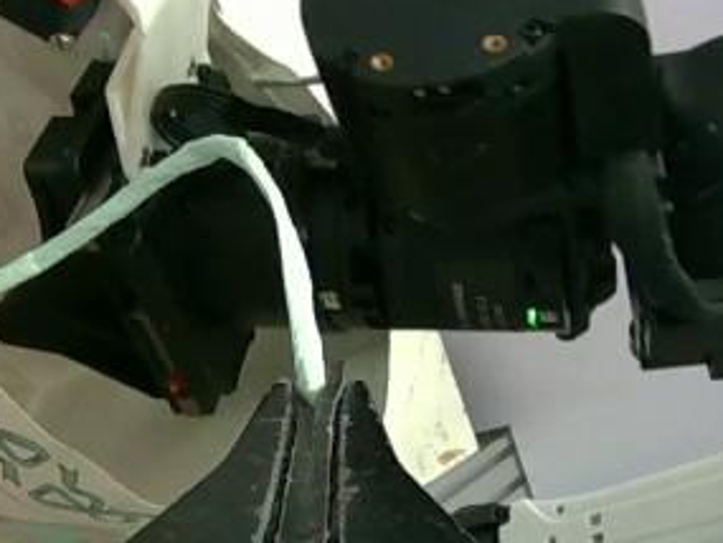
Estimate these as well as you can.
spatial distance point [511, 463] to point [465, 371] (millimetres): 95
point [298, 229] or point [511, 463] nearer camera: point [298, 229]
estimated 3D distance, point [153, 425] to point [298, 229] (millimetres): 137
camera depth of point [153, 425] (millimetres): 361
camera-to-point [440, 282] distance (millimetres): 252
